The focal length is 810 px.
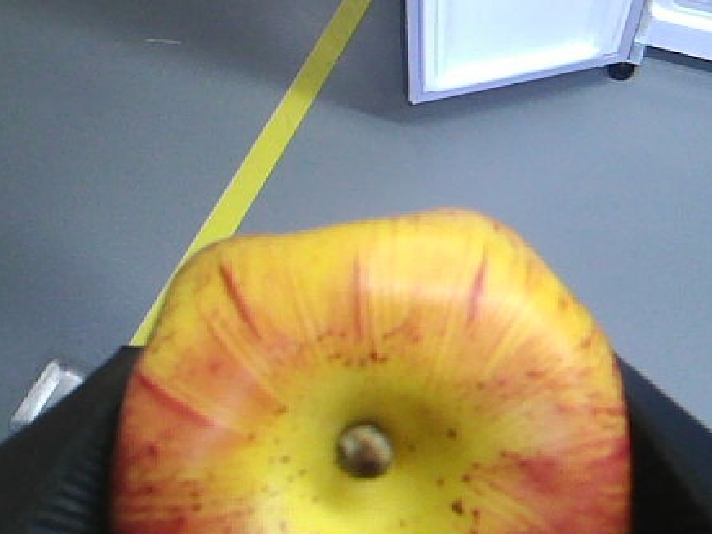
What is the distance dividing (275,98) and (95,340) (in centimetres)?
52.3

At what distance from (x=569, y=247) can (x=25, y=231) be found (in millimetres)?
885

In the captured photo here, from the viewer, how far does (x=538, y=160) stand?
4.358 ft

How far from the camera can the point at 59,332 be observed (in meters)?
1.257

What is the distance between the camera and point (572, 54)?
130.8 centimetres

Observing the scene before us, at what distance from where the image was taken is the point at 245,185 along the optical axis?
135.8cm

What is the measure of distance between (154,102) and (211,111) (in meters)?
0.112

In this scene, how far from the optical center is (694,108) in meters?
1.350

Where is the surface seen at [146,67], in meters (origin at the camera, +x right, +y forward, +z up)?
(-0.396, 1.507, 0.376)

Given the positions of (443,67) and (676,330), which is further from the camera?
(443,67)

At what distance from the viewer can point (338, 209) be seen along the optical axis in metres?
1.319

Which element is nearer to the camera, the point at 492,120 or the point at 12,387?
the point at 12,387

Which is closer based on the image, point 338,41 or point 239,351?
point 239,351

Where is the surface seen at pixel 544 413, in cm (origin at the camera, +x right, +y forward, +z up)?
(2.2, 9.7, -1.7)

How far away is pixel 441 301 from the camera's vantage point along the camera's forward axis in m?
0.098

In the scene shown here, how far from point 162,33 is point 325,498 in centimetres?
157.3

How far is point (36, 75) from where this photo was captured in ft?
4.994

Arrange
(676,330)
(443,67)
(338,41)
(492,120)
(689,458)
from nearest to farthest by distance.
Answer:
(689,458)
(676,330)
(443,67)
(492,120)
(338,41)

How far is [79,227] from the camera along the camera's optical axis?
1.347 m

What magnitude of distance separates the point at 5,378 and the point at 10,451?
1241mm

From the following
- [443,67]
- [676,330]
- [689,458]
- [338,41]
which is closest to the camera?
[689,458]

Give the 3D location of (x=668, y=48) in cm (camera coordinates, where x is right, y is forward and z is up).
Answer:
(55.1, 139.0, 38.6)

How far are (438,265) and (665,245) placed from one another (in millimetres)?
1225
